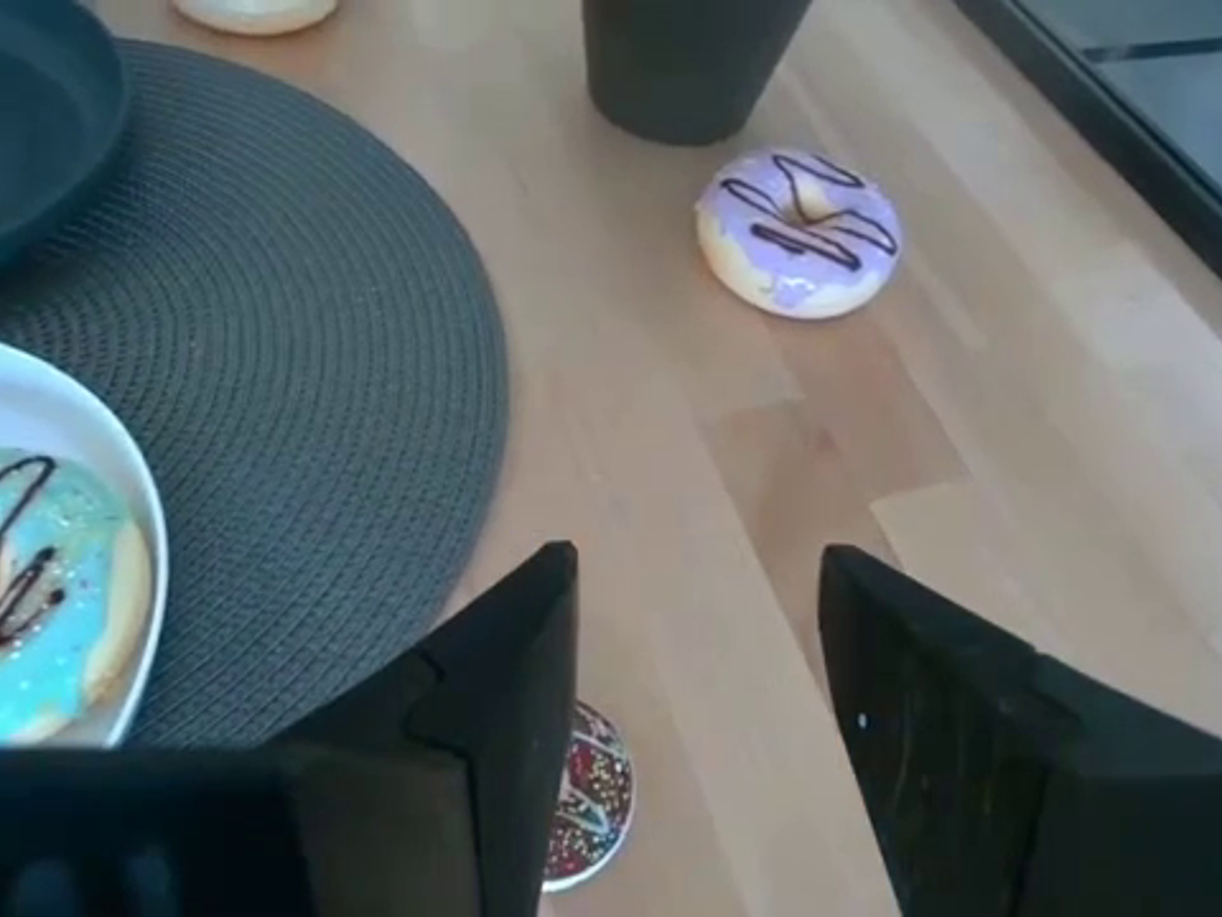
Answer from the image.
**Does the pink-iced donut seen at (798, 227) surpass 62 mm in width? Yes or no?**
Yes.

